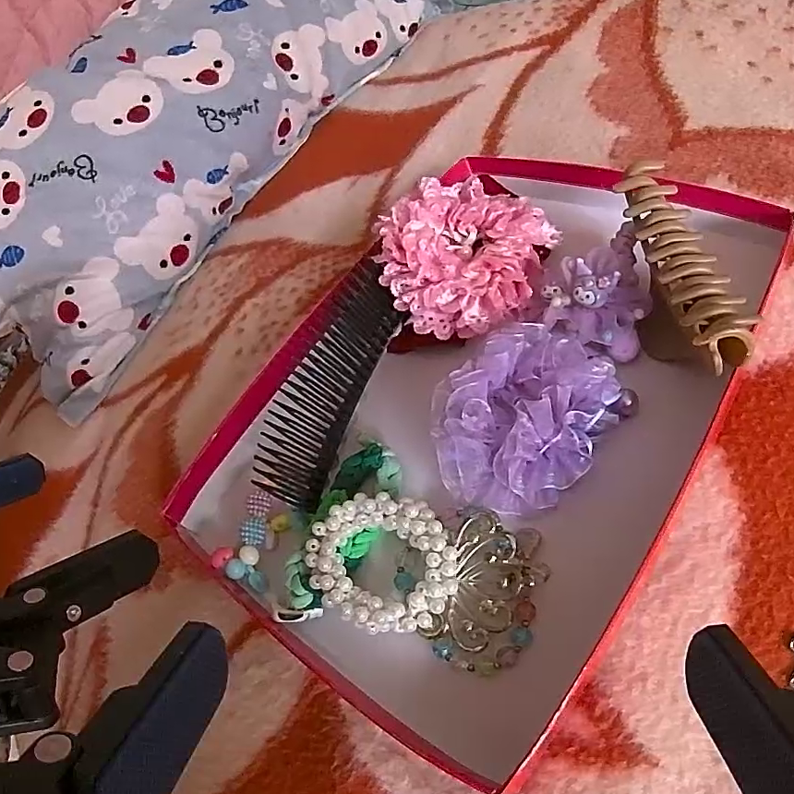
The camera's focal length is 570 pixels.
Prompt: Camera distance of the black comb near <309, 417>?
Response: 11 inches

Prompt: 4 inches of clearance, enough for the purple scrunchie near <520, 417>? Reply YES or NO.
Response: YES

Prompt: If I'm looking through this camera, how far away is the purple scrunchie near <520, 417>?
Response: 8 inches

